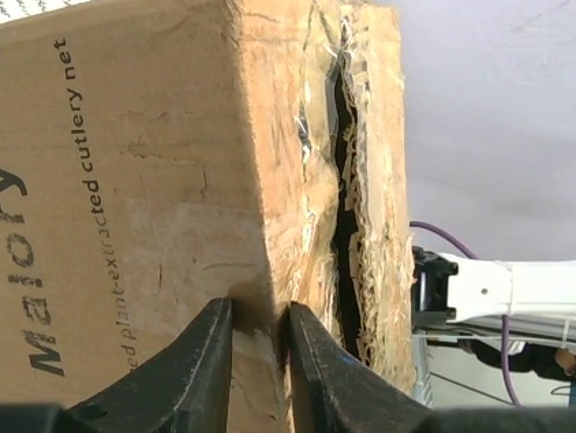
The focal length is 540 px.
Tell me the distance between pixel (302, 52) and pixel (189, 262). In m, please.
0.065

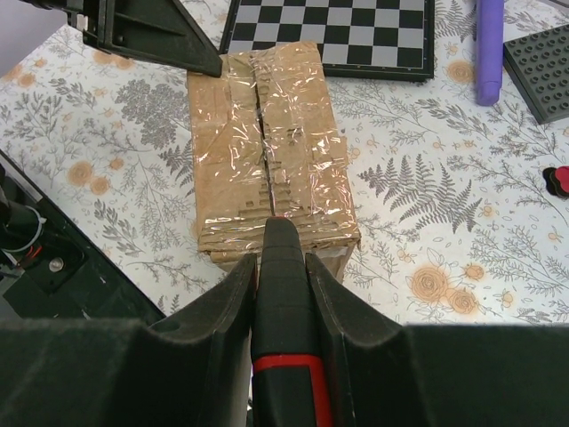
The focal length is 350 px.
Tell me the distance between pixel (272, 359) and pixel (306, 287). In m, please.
0.033

